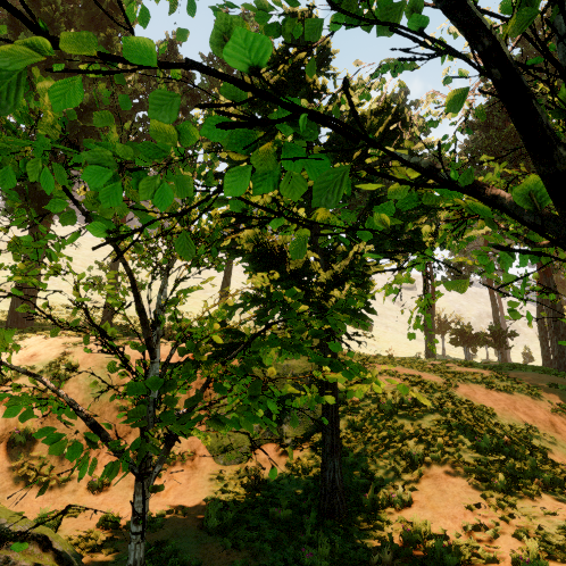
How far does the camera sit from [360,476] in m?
10.4

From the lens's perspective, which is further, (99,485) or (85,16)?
(85,16)

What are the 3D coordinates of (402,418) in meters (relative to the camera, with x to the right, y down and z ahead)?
(4.01, 4.45, 12.48)

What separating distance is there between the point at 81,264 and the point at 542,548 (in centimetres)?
5701

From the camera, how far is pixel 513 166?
83.7 feet

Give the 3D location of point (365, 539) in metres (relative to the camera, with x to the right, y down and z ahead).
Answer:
(1.67, 5.11, 7.78)

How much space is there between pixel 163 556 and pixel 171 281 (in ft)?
169

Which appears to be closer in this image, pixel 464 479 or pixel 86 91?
pixel 464 479

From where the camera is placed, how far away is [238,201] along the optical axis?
7.58ft

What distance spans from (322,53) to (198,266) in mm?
10727

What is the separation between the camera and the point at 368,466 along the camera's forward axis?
426 inches

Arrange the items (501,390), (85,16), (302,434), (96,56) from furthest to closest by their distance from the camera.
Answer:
(85,16) → (501,390) → (302,434) → (96,56)

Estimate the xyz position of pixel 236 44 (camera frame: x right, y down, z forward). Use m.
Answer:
(-0.13, -0.68, 0.98)

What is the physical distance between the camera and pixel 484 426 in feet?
40.9

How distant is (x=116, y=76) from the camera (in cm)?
192

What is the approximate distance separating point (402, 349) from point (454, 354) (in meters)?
16.1

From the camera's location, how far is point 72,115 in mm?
2325

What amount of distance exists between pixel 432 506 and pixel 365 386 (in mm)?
7619

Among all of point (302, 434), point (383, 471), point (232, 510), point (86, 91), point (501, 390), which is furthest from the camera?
point (86, 91)

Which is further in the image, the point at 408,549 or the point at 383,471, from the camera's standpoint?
the point at 383,471

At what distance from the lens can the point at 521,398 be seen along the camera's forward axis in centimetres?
1608

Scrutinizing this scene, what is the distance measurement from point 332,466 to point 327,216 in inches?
310

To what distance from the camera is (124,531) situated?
26.6ft
